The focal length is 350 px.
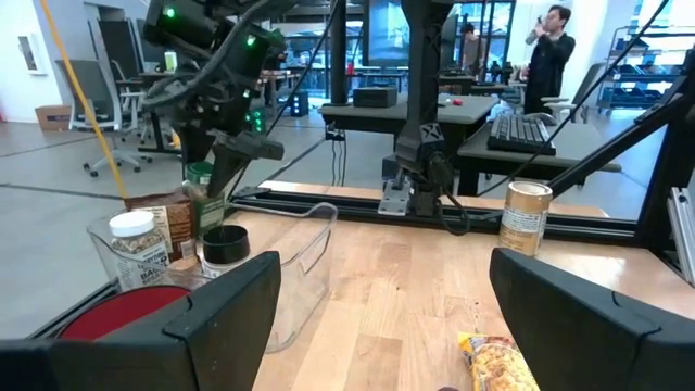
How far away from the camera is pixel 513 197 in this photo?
496 mm

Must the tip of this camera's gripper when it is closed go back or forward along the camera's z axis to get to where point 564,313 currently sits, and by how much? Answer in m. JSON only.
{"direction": "back", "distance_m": 0.034}

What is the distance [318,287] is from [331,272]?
0.236 ft

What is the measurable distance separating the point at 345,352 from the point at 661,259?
514 mm

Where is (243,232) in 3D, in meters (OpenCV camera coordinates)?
(-0.110, 0.035, 0.362)

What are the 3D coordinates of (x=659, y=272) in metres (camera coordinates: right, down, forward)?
(0.442, 0.104, 0.497)

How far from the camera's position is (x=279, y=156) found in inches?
16.67

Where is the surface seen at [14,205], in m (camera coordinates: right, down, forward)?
(-2.691, 0.054, 2.791)

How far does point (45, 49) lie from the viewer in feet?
15.007

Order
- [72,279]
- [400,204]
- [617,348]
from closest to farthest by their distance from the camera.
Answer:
[617,348]
[400,204]
[72,279]

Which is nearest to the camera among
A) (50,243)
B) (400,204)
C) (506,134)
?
(400,204)

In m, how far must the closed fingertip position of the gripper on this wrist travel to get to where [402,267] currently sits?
0.410

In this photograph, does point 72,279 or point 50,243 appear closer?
point 72,279

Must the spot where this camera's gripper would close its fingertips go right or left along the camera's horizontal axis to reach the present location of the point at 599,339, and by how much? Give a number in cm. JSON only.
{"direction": "right", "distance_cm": 3.7}

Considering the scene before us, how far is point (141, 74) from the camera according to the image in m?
3.564

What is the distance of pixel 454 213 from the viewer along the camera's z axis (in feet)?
2.134

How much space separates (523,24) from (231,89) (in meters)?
4.800

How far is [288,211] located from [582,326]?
633mm

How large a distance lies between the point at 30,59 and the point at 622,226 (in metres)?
6.391

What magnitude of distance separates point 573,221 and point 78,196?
3644 mm

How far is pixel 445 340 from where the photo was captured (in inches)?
14.73

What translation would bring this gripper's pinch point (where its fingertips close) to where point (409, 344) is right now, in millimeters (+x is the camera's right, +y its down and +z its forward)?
(53, 134, 259)

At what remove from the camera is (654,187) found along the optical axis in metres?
0.538

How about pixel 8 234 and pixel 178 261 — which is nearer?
pixel 178 261

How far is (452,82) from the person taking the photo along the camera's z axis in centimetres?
306.5

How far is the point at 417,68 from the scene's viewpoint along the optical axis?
0.536m

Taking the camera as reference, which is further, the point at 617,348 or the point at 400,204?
the point at 400,204
